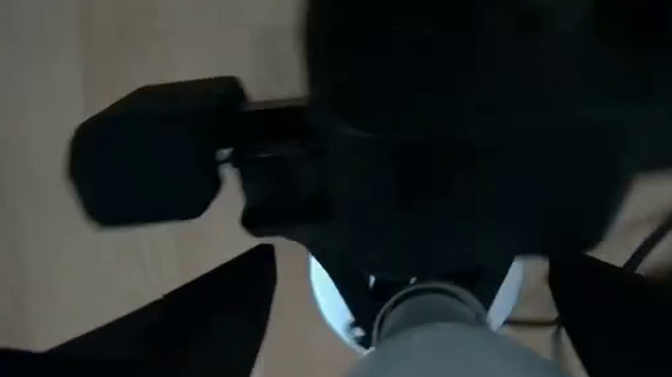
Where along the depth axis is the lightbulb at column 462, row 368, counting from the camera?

Its depth is about 7.7 centimetres.

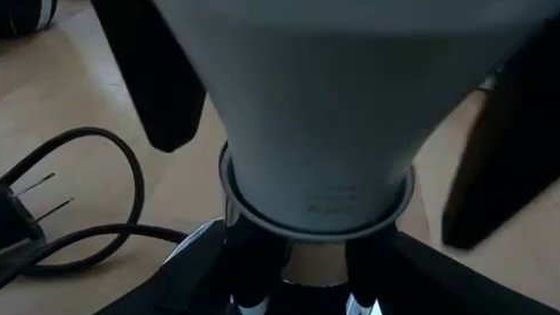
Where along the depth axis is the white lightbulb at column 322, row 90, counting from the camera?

Its depth is about 5.2 centimetres.

